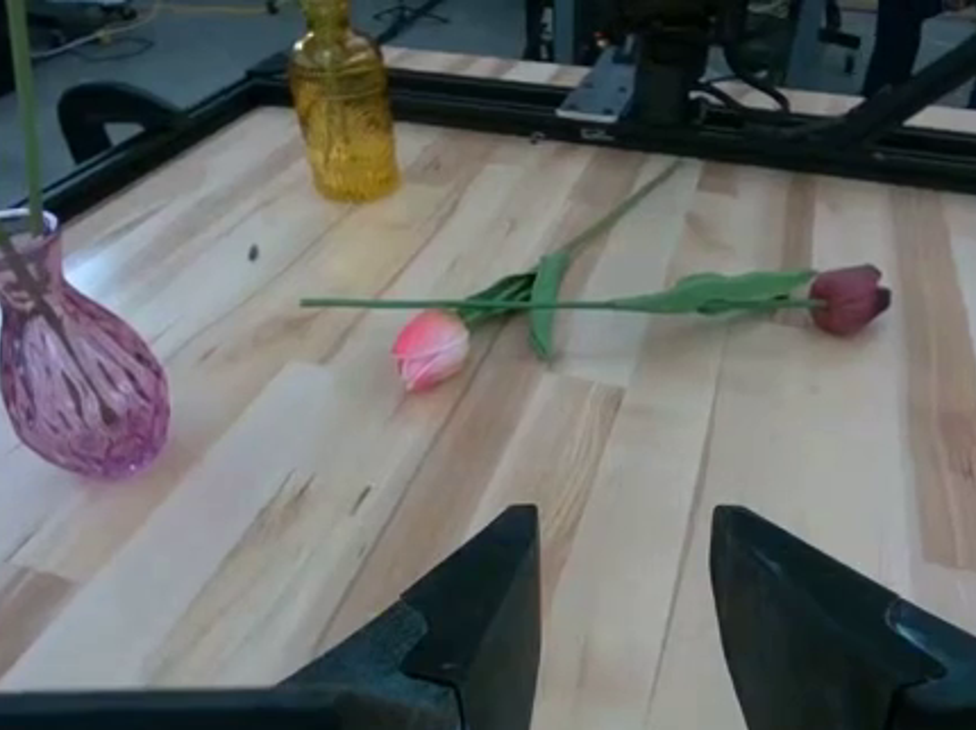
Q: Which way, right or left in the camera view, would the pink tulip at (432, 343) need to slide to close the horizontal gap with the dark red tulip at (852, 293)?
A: right
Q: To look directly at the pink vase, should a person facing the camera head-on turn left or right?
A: right
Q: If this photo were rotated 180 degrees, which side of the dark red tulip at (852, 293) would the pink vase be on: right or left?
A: right
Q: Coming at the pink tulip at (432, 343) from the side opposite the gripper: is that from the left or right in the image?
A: left
